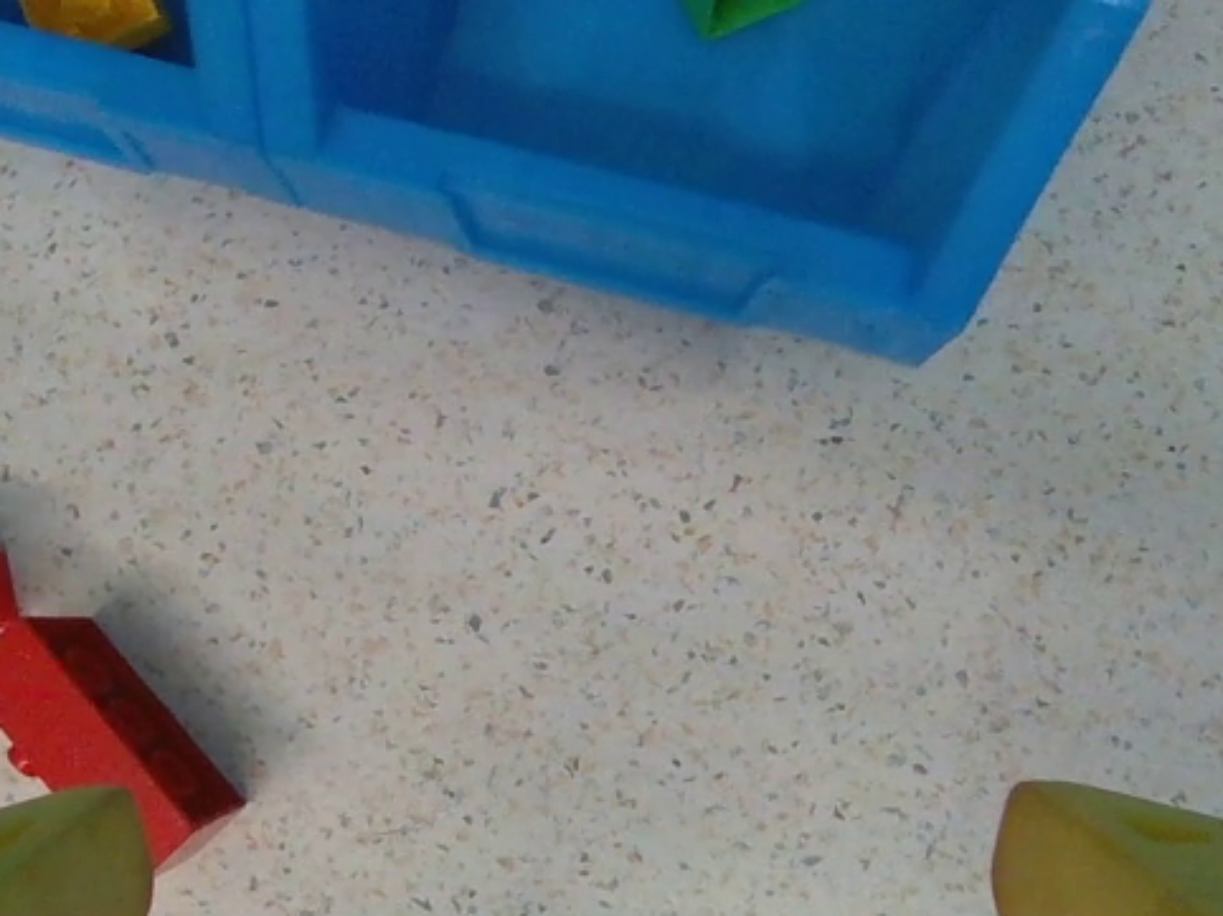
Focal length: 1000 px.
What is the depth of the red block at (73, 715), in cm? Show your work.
True span ≈ 6.5 cm
Edges: (4, 633), (189, 855)
Span in pixels = √((189 - 4)² + (855 - 633)²) = 289 px
Depth = focal length · true span / span in pixels = 1000 · 6.5 / 289 = 22.5 cm
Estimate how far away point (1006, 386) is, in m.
0.253
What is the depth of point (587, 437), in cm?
25.6
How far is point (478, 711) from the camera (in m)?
0.246
